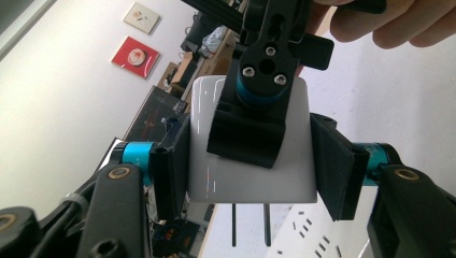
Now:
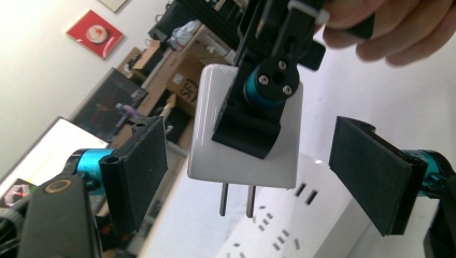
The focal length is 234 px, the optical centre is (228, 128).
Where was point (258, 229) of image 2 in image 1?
[299, 236]
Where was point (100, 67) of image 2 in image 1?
[143, 86]
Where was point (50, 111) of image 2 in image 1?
[107, 133]
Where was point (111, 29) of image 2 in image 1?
[147, 50]
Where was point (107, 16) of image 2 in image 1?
[142, 39]
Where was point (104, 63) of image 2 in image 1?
[146, 83]
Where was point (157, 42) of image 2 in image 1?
[190, 53]
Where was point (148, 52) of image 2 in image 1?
[183, 64]
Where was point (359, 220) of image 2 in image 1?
hidden
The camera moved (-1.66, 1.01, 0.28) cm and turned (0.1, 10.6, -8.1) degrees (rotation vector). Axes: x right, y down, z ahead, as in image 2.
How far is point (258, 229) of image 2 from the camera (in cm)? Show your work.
In image 1: (299, 236)
Lens distortion: small
With the camera's turn undone = (299, 236) rotated by (-0.1, -10.6, 8.1) degrees = (239, 239)
Disparity in x = 239 - 258 = -19 px
Pixels from centre = 239 - 228 = 11 px
Depth = (focal length × move right - pixels from centre × move ahead) / disparity = (234 × (-1.66) - 11 × 0.28) / (-19) = (-388.44 - 3.08) / (-19) = -391.52 / (-19) = 20.6 cm
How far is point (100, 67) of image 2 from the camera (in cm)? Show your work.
In image 1: (143, 86)
Lens distortion: small
With the camera's turn undone = (143, 86) rotated by (-0.1, -10.6, 8.1) degrees = (98, 67)
Disparity in x = 98 - 100 = -2 px, too small to triangulate
Depth ≈ 307.8 cm
